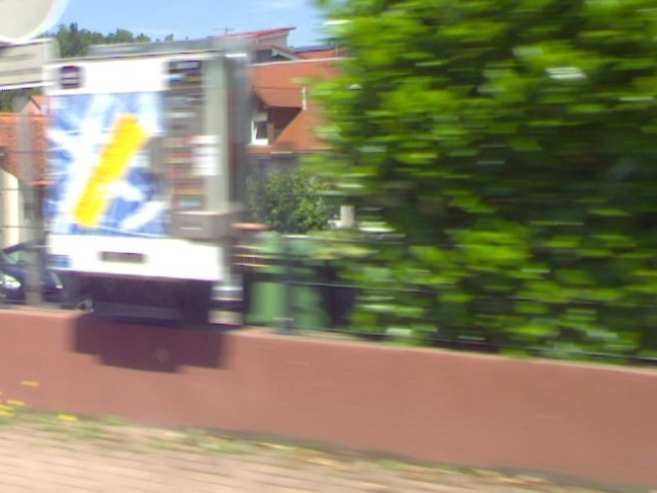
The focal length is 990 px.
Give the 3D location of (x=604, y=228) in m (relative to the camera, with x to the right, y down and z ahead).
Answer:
(1.10, -0.09, 4.54)

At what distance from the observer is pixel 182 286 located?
15.6 ft

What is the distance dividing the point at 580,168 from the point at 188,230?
1.67 m

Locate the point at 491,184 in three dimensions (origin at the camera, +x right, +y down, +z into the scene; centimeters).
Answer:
(65, -26, 447)

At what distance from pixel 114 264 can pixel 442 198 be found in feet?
5.02

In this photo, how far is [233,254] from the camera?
471 centimetres

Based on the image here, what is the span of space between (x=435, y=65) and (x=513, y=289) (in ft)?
3.24

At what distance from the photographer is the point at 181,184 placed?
4.57 meters

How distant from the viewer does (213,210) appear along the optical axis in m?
4.55

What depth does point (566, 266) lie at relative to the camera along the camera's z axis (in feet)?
14.8

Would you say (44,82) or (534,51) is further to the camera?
(44,82)

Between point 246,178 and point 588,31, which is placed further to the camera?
point 246,178

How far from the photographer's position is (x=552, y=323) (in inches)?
180

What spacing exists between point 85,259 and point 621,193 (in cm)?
237

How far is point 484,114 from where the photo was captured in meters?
4.53

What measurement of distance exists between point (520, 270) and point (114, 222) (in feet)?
5.95

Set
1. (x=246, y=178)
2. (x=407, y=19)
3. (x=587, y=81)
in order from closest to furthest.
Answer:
(x=587, y=81)
(x=407, y=19)
(x=246, y=178)

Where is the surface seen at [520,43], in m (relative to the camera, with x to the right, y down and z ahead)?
(0.78, -0.83, 4.46)

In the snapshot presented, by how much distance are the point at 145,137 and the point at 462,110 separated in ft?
4.64

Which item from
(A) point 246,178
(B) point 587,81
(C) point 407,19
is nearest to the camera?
(B) point 587,81

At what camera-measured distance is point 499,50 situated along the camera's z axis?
4.41 m

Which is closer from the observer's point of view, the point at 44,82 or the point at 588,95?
the point at 588,95

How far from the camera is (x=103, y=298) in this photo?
4838mm
